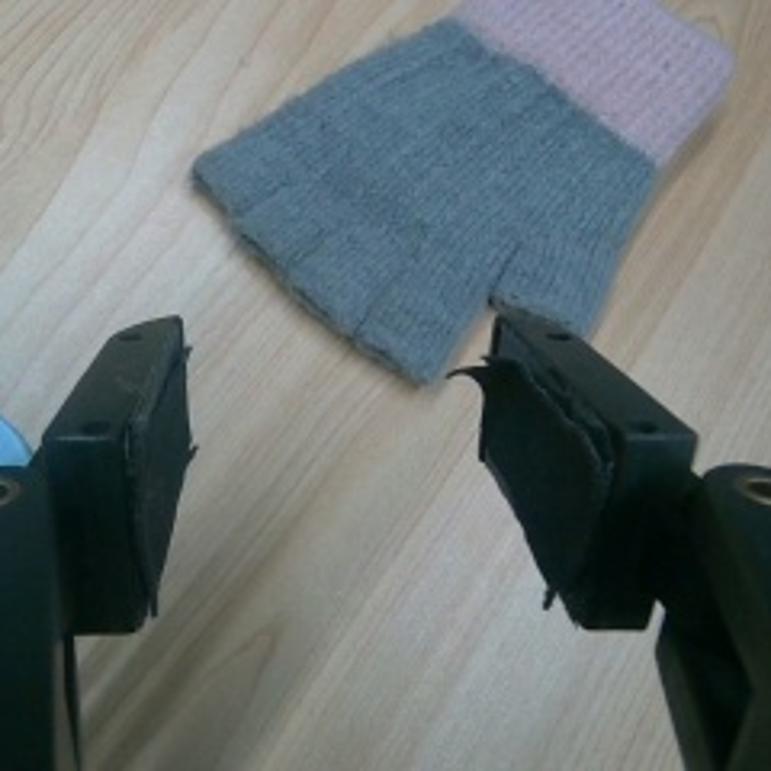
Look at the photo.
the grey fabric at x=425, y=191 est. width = 0.112 m
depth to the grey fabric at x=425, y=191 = 0.209 m
